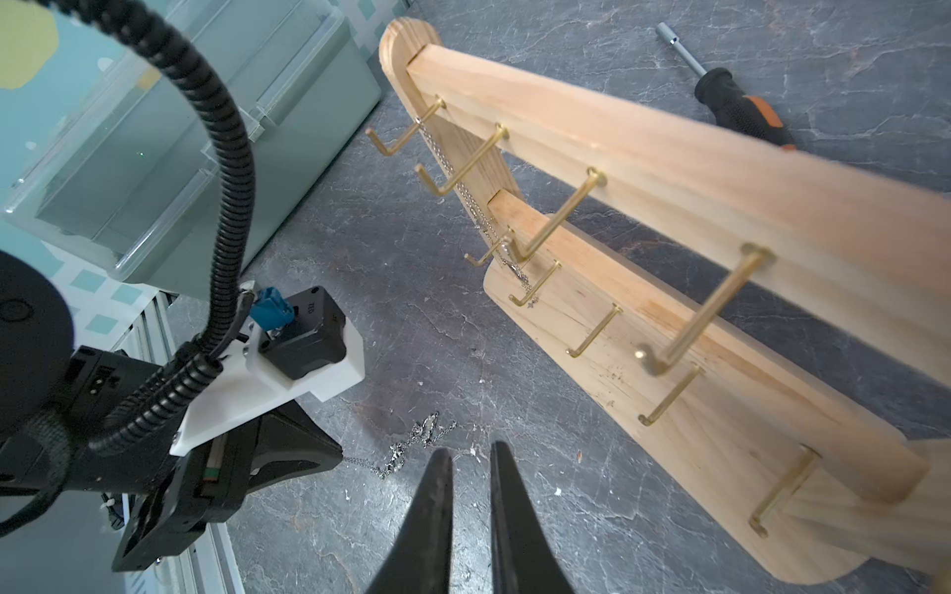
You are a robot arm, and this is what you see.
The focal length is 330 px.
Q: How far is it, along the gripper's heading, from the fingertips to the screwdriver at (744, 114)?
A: Roughly 20.0 centimeters.
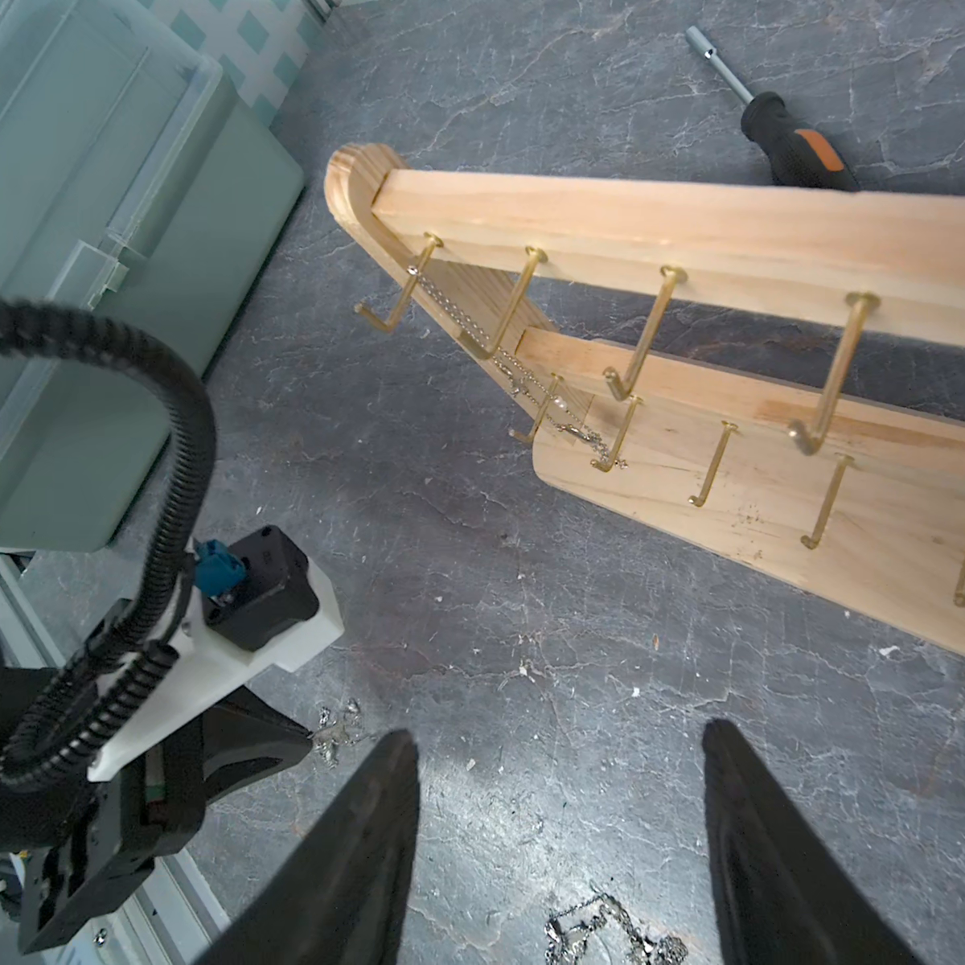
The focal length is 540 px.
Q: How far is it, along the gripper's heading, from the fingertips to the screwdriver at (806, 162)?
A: Roughly 26.1 centimeters.
